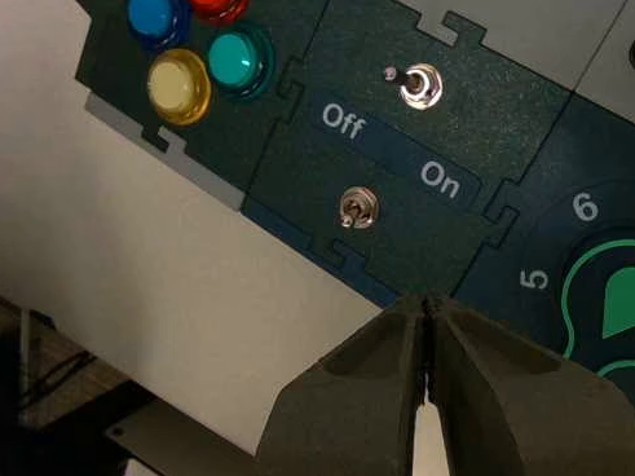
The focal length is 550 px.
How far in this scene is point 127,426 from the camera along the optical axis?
58.5 centimetres

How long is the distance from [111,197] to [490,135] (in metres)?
0.297

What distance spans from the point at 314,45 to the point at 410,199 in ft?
0.242

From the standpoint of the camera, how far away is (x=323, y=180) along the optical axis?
0.761 feet

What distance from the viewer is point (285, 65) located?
23.0 cm

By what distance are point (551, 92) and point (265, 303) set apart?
23.3 cm

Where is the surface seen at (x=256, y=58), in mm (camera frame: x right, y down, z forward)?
(-24, -74, 229)

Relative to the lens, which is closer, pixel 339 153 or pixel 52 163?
pixel 339 153

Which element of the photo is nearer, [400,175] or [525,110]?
[525,110]

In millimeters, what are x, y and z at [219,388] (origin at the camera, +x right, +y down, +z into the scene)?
(-66, 104, 396)

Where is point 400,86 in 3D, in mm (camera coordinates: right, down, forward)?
(31, -57, 200)

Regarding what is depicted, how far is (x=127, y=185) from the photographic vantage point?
400 millimetres

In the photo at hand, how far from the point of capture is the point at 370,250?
0.746 feet

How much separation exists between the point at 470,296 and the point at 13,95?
0.385 metres

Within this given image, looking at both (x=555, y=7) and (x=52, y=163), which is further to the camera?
(x=52, y=163)

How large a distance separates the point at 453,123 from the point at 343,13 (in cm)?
6.2

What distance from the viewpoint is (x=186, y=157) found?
263 mm

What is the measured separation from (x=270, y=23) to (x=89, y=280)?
0.921ft

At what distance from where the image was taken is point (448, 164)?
205 mm

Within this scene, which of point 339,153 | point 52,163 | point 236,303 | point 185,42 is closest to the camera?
point 339,153

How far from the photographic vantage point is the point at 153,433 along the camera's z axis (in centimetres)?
58.2

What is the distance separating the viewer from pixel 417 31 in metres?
0.202

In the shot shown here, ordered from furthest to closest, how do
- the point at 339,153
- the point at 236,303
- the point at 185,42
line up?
the point at 236,303 > the point at 185,42 > the point at 339,153
